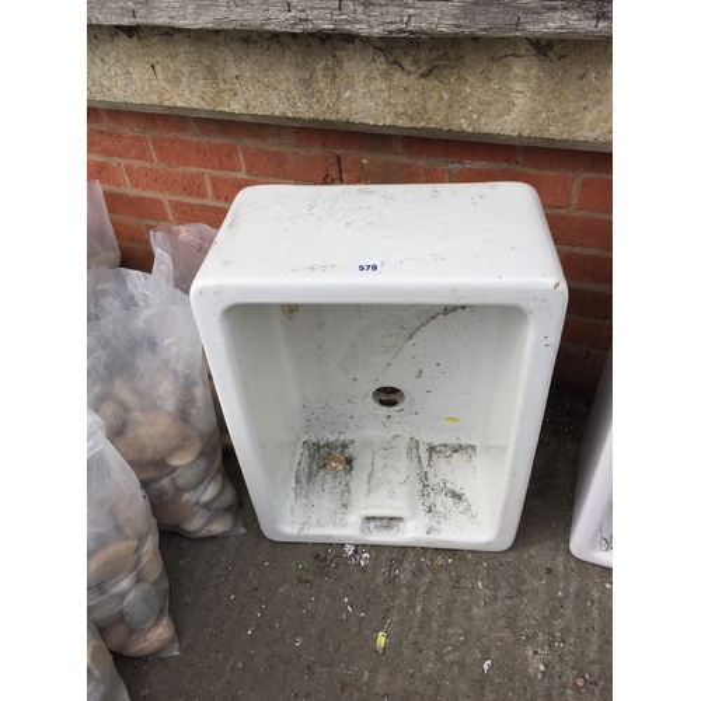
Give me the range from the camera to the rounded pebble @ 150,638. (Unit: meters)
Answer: 1.418 m
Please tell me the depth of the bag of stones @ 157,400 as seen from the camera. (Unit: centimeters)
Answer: 145.4 cm
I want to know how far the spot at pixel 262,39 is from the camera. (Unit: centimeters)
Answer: 138.8 cm
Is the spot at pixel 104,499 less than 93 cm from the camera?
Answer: no
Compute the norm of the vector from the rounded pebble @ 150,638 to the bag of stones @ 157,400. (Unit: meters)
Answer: 0.389 m
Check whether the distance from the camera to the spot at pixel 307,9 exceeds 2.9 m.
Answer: no
